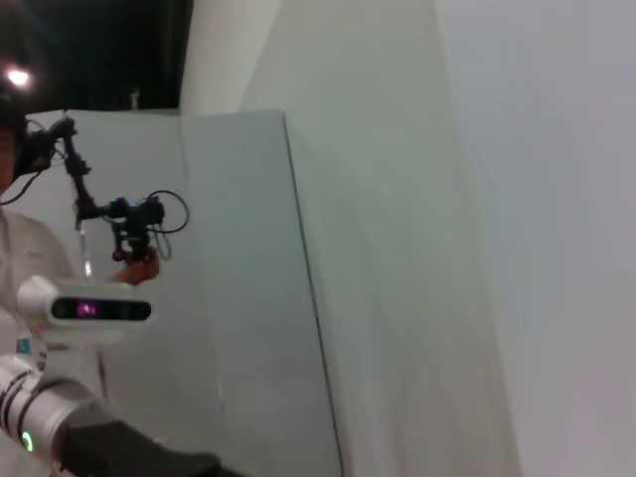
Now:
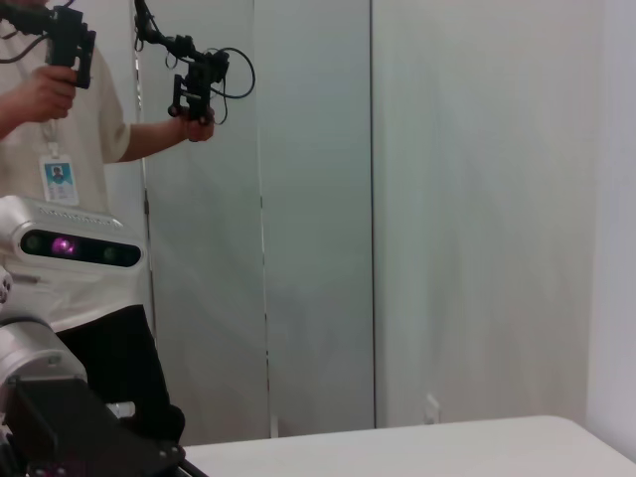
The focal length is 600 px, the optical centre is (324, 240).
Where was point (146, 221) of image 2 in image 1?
[101, 385]
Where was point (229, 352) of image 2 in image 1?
out of view
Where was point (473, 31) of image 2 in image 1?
[380, 177]
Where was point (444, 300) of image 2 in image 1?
[399, 417]
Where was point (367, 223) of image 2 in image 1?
[317, 354]
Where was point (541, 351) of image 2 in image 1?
[488, 448]
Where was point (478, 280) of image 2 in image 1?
[424, 392]
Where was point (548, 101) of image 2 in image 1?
[448, 229]
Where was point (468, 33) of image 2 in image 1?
[376, 179]
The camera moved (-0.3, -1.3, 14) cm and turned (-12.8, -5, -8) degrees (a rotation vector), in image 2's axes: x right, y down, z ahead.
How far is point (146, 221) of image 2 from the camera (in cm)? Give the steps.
Same point in image 1: (101, 385)
Lens distortion: small
With the camera's turn undone = (101, 385) rotated by (12.8, 5, 8) degrees = (155, 219)
Disparity in x = 155 - 146 = 9 px, too small to triangulate
Estimated depth: about 200.9 cm
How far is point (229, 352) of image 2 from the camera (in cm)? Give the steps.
Same point in image 1: out of view, so can't triangulate
Estimated depth: about 209.4 cm
